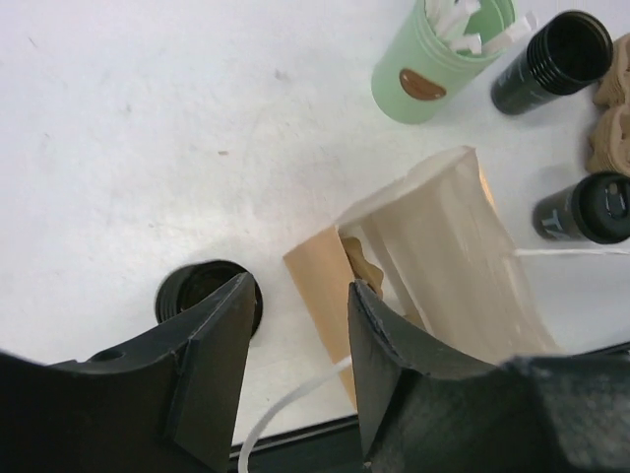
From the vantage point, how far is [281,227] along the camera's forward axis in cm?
48.1

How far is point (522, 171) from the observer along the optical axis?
1.798 feet

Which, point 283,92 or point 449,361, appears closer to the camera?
point 449,361

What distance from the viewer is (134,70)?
472 millimetres

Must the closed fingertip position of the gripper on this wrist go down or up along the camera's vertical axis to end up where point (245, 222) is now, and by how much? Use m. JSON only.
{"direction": "up", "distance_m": 0.040}

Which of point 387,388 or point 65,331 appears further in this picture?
point 65,331

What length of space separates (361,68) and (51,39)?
1.265 ft

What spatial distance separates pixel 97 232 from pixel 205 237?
4.78 inches

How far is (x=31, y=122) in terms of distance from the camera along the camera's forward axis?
0.446 metres

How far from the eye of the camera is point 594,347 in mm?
538

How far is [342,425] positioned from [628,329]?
0.437 m

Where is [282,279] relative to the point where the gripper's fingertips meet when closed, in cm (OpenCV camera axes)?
(-3.3, 3.0, 32.4)

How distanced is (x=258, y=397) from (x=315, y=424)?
0.077 m

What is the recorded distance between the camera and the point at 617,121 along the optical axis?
1.672 feet

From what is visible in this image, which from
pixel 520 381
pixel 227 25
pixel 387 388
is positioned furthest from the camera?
pixel 227 25

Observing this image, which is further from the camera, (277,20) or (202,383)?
(277,20)

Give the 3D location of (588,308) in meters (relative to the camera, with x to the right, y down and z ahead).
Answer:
(0.391, 0.096, 0.543)

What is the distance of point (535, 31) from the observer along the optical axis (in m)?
0.576

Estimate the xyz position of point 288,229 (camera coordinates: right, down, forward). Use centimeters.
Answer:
(-3.0, -1.5, 48.3)

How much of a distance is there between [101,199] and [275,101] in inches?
9.53

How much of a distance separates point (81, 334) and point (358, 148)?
40.1cm

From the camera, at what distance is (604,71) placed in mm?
440

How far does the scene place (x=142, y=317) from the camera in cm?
44.2

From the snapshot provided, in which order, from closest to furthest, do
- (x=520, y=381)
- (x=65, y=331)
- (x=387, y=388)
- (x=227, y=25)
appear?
(x=520, y=381) < (x=387, y=388) < (x=65, y=331) < (x=227, y=25)

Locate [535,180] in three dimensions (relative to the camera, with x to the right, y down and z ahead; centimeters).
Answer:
(31.8, -8.6, 55.0)

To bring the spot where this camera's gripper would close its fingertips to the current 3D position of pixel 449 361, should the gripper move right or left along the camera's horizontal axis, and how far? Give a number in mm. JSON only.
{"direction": "right", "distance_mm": 31}

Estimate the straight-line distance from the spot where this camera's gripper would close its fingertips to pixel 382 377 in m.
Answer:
0.080
